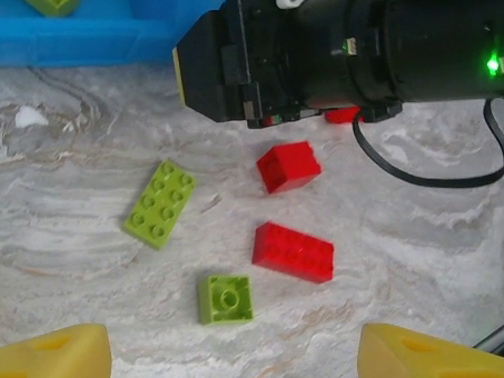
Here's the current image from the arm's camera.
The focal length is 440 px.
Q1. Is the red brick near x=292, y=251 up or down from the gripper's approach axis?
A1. Down.

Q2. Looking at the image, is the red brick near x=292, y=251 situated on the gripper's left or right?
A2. Right.

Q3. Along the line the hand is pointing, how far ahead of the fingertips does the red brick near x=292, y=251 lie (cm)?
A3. 21.4 cm.

